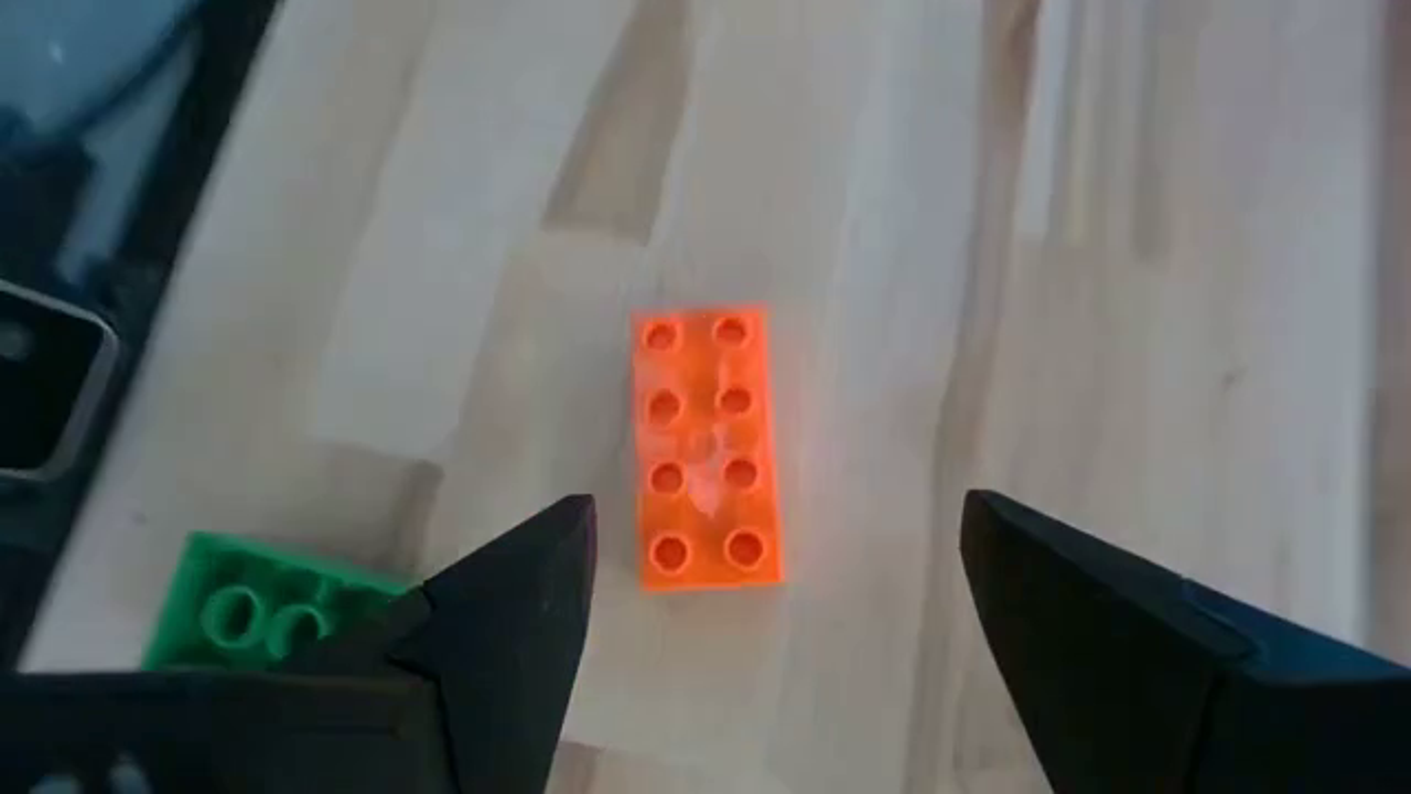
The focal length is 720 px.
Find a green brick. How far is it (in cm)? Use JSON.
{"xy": [254, 607], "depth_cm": 15.8}
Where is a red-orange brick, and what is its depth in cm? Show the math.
Location: (706, 448)
Opposite edges: (696, 311), (713, 586)
Size in the image = sqrt((713 - 696)^2 + (586 - 311)^2) = 276 px
True size: about 6.2 cm
Depth = focal length * true size / size in the image = 720 * 6.2 / 276 = 16.2 cm
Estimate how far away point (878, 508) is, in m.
0.176
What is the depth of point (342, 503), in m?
0.185
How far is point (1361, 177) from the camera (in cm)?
18.7
